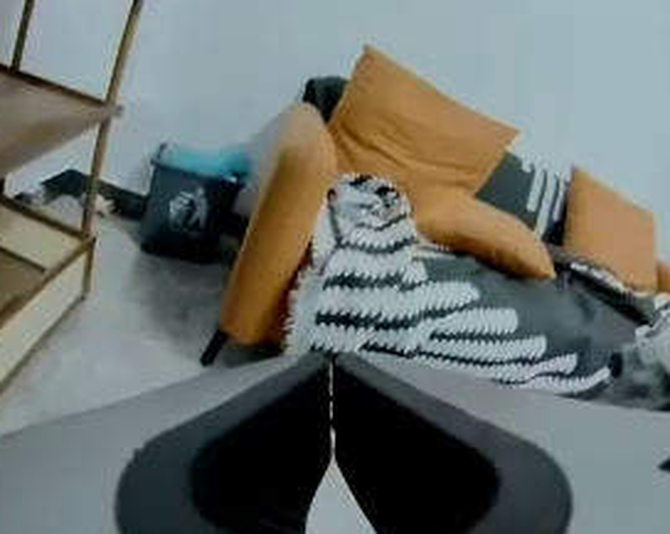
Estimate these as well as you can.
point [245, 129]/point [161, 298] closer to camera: point [161, 298]
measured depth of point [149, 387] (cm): 67.5
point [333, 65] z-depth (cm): 96.7
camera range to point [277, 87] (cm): 98.1
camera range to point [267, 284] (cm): 61.1
